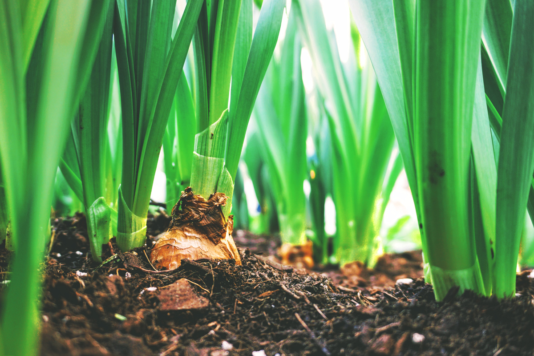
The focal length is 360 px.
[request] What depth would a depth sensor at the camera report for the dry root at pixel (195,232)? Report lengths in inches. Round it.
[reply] 7 inches
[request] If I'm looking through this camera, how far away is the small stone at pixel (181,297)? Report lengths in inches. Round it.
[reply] 6 inches
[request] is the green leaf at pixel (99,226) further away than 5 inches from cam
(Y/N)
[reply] Y
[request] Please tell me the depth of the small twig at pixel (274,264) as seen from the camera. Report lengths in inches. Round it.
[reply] 8 inches
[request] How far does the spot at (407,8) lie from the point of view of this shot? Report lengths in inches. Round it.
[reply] 6 inches
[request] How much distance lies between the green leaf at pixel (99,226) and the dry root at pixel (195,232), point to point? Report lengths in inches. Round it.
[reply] 2 inches
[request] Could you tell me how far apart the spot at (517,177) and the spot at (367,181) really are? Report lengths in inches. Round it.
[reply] 6 inches
